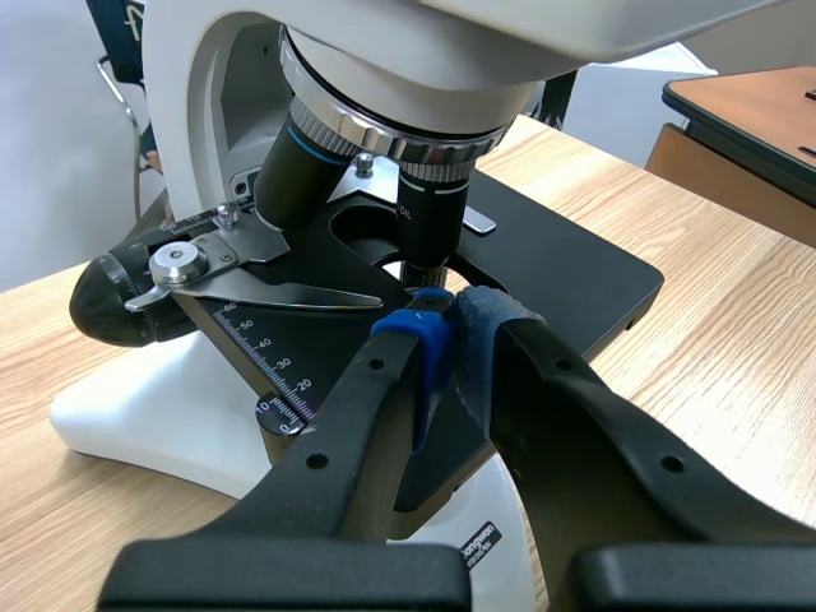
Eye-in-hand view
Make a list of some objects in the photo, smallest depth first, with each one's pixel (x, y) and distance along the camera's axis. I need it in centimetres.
white microscope: [189, 448], 27.4 cm
black chair: [119, 23], 99.9 cm

